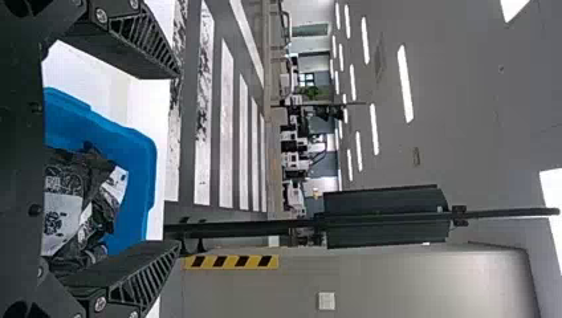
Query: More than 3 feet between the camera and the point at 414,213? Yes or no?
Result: yes
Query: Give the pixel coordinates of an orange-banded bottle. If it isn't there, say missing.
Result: missing
